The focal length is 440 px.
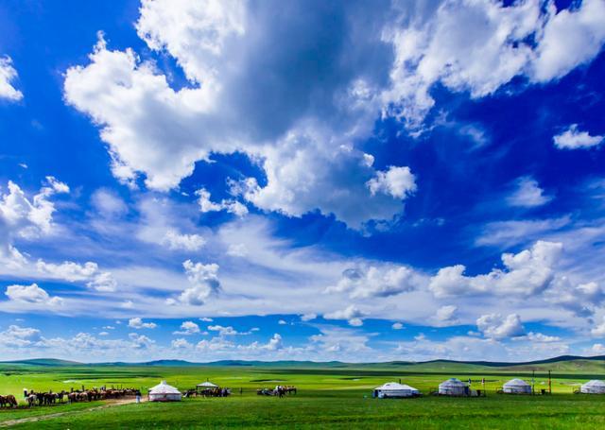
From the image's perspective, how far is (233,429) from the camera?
41.6 meters

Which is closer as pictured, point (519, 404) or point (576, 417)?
point (576, 417)

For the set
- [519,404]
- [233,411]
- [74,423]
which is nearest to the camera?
[74,423]

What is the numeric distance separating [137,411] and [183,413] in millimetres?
7399

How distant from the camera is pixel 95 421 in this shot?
45969 mm

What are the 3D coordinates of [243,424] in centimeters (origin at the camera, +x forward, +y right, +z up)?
(4472, -606, -2154)

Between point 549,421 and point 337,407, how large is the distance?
2725 cm

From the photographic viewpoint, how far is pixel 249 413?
54719 mm

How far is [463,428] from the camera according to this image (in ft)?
136

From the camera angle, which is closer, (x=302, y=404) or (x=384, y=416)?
(x=384, y=416)

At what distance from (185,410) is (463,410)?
122 ft

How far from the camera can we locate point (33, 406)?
66000mm

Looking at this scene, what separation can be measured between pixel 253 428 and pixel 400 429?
13.9 metres

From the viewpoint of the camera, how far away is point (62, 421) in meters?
46.0

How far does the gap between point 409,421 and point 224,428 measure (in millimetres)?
19341

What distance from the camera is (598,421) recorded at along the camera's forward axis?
45.2 metres

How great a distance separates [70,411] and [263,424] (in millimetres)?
31346

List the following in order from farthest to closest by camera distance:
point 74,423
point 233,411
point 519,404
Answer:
1. point 519,404
2. point 233,411
3. point 74,423

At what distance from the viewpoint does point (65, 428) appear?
4097 cm

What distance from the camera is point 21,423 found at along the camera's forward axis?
147 feet

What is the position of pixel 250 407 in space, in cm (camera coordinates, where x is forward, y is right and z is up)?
(6341, -750, -2806)

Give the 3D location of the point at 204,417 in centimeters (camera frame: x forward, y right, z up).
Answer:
(5081, -1141, -2359)

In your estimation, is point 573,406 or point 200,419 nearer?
point 200,419
